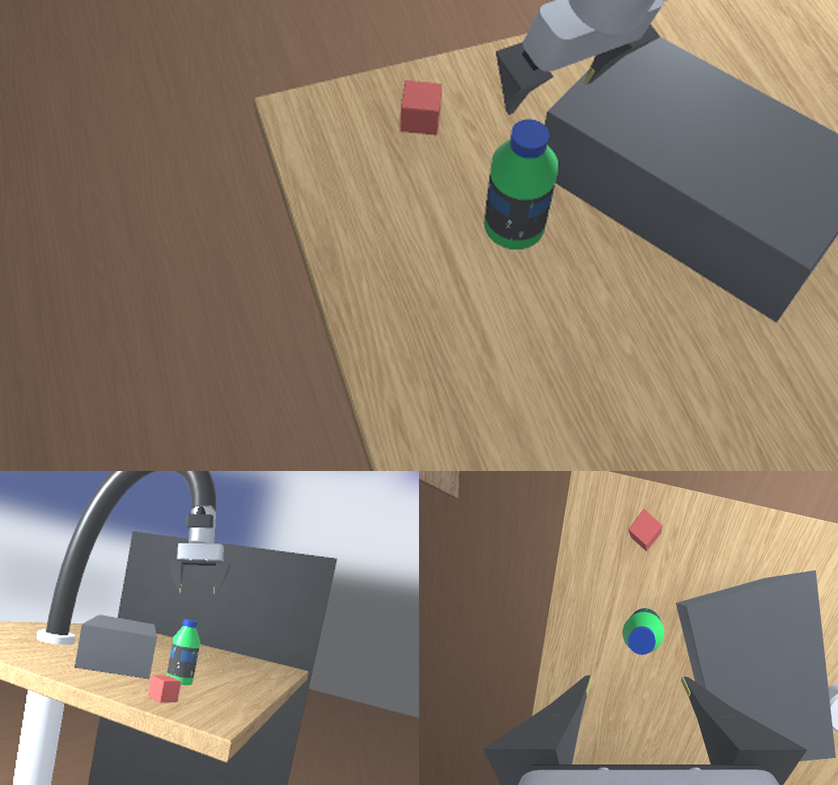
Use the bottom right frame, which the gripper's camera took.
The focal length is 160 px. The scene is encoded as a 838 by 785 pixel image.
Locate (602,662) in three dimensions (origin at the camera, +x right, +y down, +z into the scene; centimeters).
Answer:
(-5.2, 7.0, 32.8)

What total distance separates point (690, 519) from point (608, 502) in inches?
5.38

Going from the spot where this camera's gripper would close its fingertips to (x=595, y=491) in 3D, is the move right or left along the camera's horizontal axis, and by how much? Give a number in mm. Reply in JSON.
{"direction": "left", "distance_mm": 60}

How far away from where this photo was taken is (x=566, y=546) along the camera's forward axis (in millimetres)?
293

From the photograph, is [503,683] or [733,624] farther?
[503,683]

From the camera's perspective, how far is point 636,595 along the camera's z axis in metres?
0.293

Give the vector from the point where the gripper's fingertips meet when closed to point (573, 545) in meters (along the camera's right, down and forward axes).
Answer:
(-0.105, -0.186, 0.164)

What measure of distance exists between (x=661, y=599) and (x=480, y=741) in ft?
6.838

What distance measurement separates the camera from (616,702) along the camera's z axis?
34.2cm

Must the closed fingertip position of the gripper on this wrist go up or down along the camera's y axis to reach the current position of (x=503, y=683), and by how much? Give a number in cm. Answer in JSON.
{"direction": "down", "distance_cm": 39.8}

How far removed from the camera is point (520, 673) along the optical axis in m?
1.250

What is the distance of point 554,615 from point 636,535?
209mm

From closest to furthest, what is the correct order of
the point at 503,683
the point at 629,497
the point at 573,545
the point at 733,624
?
the point at 733,624, the point at 629,497, the point at 573,545, the point at 503,683

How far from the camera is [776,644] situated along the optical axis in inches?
7.87

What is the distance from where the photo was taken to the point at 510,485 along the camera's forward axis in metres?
0.991

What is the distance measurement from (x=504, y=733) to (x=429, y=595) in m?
1.233

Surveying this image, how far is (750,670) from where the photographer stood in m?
0.210

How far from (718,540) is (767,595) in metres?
0.124

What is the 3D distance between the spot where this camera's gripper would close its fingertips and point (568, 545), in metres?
0.274

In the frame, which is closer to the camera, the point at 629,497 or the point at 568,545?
the point at 629,497

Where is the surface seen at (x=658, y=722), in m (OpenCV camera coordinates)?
(0.062, 0.196, 0.338)

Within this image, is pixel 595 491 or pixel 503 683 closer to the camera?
pixel 595 491

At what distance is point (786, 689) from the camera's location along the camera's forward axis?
20.9cm

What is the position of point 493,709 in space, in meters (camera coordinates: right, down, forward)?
(-1.118, 0.676, 1.353)

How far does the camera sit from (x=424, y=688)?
1410mm

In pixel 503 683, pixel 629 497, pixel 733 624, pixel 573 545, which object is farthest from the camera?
pixel 503 683
